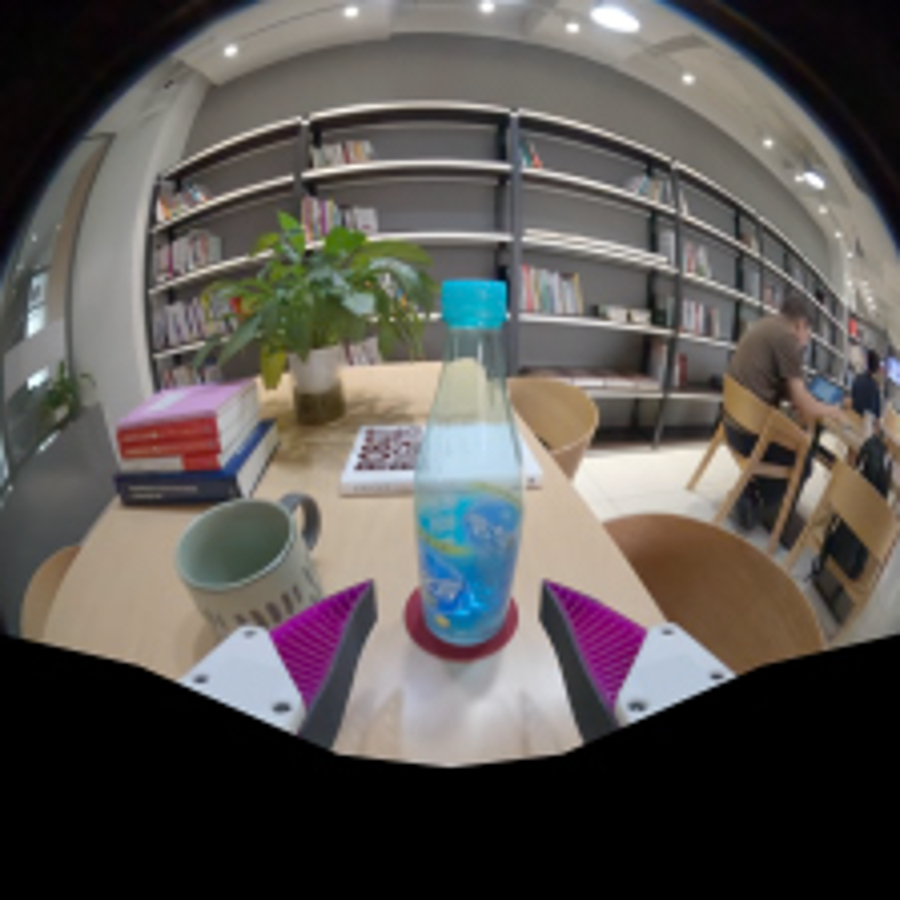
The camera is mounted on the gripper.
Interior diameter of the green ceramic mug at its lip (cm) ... 8.9
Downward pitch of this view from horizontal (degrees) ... 27
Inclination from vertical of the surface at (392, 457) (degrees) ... 89
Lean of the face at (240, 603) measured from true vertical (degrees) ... 3
